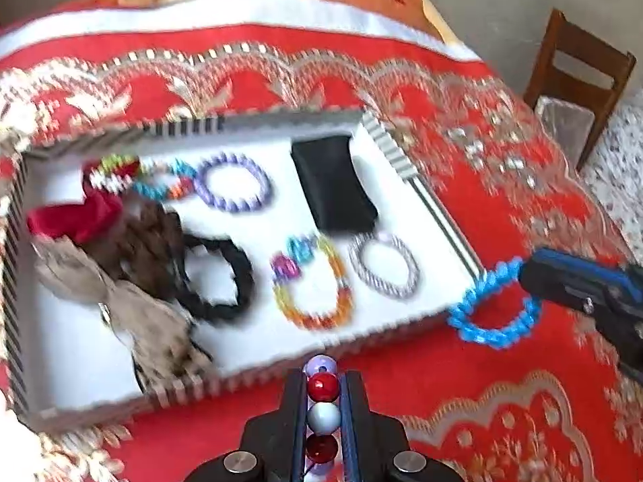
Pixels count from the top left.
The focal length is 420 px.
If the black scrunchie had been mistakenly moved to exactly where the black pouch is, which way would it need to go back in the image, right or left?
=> left
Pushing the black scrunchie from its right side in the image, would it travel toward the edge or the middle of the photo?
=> the edge
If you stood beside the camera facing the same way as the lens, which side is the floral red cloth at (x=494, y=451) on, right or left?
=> right
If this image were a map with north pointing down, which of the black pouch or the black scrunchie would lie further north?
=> the black scrunchie
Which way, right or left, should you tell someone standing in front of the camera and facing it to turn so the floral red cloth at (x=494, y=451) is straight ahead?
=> left
